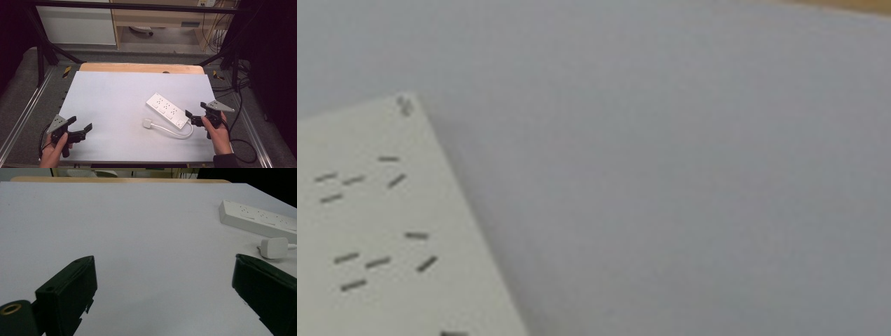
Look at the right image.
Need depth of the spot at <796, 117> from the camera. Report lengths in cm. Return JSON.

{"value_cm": 31.9}

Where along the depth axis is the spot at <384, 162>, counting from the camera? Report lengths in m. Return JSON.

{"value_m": 0.263}

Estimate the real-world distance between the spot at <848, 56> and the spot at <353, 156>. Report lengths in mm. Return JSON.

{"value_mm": 224}

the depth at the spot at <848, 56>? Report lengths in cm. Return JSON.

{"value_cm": 35.5}

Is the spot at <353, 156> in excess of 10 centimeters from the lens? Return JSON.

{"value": true}

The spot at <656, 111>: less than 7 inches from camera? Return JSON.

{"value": false}

